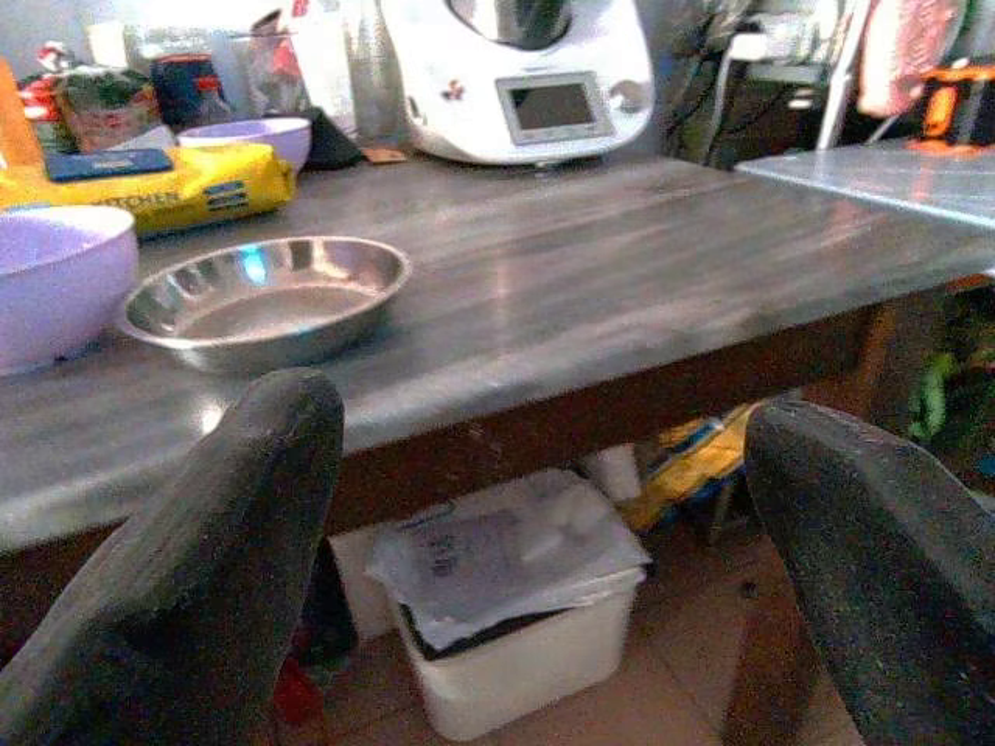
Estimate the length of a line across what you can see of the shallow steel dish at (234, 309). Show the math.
True size ≈ 14.4 cm
Edge pixels: (118, 327), (402, 285)
Apparent size = sqrt((402 - 118)^2 + (327 - 285)^2) = 287 px
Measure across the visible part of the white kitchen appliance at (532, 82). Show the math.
True size ≈ 28.5 cm
Edge pixels: (403, 82), (652, 82)
Apparent size = 652 - 403 = 249 px
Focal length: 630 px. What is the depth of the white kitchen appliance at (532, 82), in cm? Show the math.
Distance from the camera = focal length * true size / apparent size = 630 * 28.5 / 249 = 72.1 cm
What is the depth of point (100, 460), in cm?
26.4
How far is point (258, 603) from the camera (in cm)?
7.1
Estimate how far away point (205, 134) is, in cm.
70.3
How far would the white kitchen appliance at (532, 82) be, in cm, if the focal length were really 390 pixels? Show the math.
Distance from the camera = focal length * true size / apparent size = 390 * 28.5 / 249 = 44.6 cm
